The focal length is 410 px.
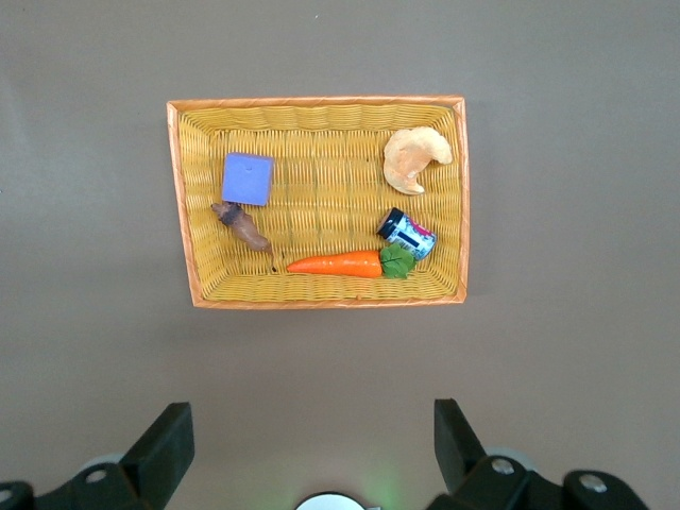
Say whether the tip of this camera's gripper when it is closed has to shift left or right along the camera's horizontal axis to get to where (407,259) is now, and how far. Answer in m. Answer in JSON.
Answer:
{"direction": "right", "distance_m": 0.098}

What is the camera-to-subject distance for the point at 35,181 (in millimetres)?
584

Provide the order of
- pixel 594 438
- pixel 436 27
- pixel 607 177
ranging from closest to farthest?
pixel 436 27 → pixel 607 177 → pixel 594 438

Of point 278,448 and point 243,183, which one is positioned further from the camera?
point 278,448

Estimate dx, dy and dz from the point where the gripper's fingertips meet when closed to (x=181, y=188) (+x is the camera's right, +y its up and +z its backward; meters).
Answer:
(-0.196, 0.147, -0.361)

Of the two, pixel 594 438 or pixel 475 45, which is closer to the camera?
pixel 475 45

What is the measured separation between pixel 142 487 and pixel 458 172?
486 mm

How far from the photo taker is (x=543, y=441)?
66.1cm

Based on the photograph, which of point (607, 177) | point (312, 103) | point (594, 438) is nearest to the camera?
point (312, 103)

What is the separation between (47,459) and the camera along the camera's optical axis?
67.1 cm

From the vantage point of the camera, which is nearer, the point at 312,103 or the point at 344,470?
the point at 312,103

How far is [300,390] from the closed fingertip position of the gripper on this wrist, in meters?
0.505

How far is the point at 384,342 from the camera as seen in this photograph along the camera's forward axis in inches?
24.67

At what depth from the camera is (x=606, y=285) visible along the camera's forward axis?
60.8 centimetres

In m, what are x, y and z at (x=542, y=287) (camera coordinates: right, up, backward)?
(0.297, -0.046, -0.609)

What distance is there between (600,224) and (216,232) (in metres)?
0.554

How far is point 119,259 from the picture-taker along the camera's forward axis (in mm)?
605

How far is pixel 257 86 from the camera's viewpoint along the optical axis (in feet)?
1.821

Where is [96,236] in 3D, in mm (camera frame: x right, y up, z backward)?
(-362, 30, -599)

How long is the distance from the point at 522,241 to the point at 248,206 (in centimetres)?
39.8

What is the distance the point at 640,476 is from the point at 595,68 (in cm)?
64.5

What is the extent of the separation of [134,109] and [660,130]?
2.379 feet

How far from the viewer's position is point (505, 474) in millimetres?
100

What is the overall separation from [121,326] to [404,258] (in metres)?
0.440

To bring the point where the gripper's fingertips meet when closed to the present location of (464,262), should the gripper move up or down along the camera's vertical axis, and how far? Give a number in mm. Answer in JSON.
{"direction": "up", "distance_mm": 52}

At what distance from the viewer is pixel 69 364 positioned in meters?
0.639

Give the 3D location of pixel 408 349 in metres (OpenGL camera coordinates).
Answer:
(0.101, -0.141, -0.629)
